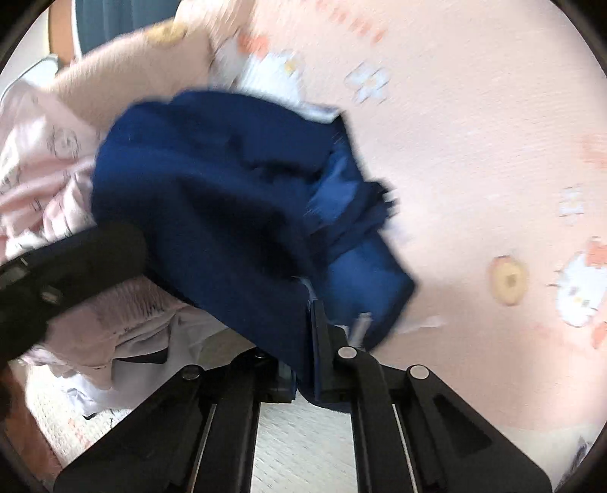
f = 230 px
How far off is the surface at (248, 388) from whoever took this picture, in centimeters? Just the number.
6.3

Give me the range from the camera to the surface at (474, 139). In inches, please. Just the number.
8.0

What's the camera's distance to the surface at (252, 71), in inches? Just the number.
10.3

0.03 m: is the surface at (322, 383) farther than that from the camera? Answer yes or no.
yes

